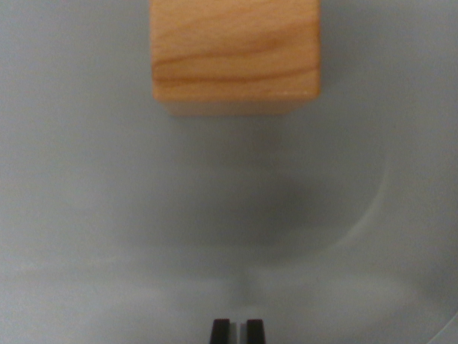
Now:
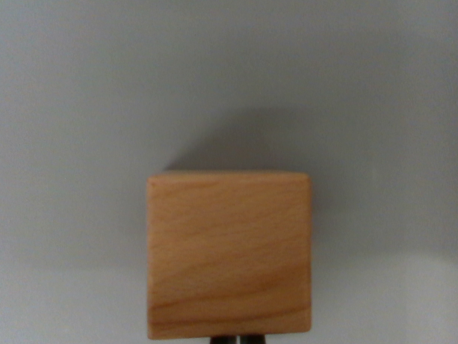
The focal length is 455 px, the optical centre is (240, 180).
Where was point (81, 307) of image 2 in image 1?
out of view
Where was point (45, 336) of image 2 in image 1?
out of view
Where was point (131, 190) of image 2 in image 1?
out of view
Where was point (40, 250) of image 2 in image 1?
out of view
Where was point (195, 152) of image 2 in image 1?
out of view
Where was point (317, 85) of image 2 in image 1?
out of view
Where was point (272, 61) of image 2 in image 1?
out of view
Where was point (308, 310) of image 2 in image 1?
moved
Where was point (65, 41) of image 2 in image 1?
out of view
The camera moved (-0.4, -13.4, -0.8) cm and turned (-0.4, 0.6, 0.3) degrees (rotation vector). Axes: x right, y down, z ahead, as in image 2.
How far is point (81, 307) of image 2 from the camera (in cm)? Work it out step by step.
In image 1: out of view, so can't triangulate
Estimated depth ≈ 15.9 cm
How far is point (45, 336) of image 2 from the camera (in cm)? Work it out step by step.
In image 1: out of view, so can't triangulate
Estimated depth ≈ 15.9 cm
